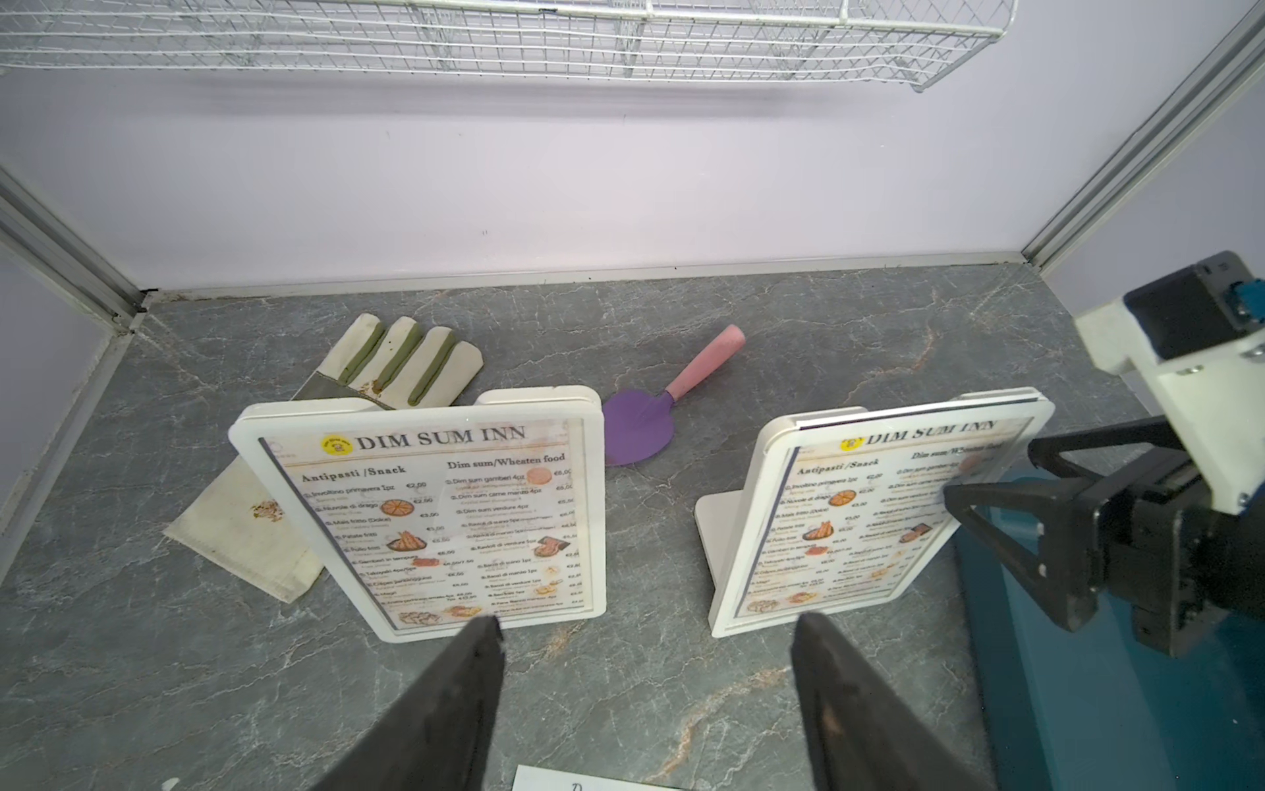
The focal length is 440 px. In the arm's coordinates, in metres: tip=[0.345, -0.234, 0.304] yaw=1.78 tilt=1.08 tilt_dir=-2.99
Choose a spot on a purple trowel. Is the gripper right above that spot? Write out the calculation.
Purple trowel: at (640, 424)
Spot straight below the gripper: (597, 697)
Error right in the picture ≈ 0.033 m
Error up in the picture ≈ 0.218 m
Picture right, in the arm's axes = (cos(yaw), sin(yaw)) = (cos(1.78), sin(1.78)) = (-0.208, 0.978)
Picture up, in the arm's axes = (-sin(yaw), cos(yaw)) = (-0.978, -0.208)
Move = error right × picture right + error up × picture up = 0.033 × (-0.208, 0.978) + 0.218 × (-0.978, -0.208) = (-0.220, -0.013) m
Goal = tip + move = (0.345, -0.234) + (-0.220, -0.013) = (0.125, -0.247) m
Distance to move = √((-0.220)² + (-0.013)²) = 0.220 m
Lined up (within 0.02 m)? 0.220 ≥ 0.02, so no
